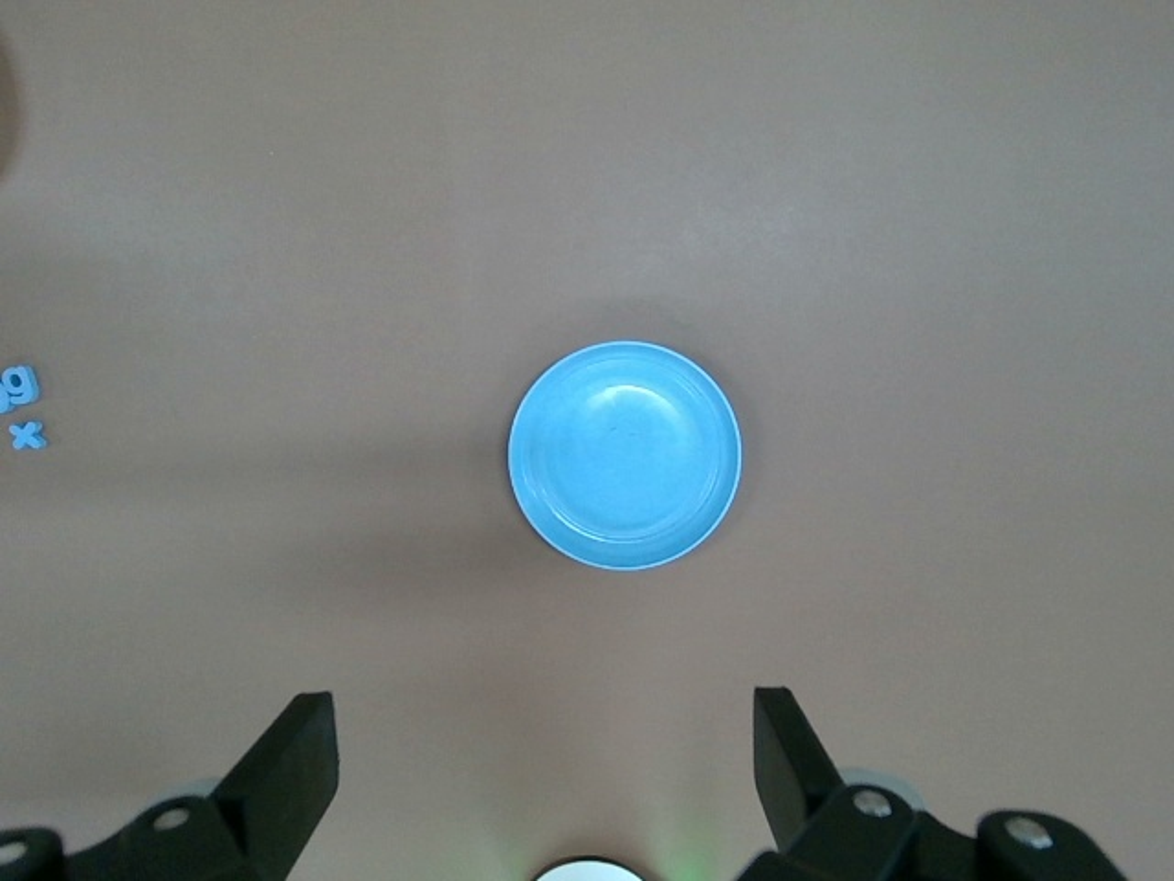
Is the blue plate's width under 30 centimetres? Yes or no?
yes
Find the depth of the blue plate. Give it in centimeters. Just the number.
61.7
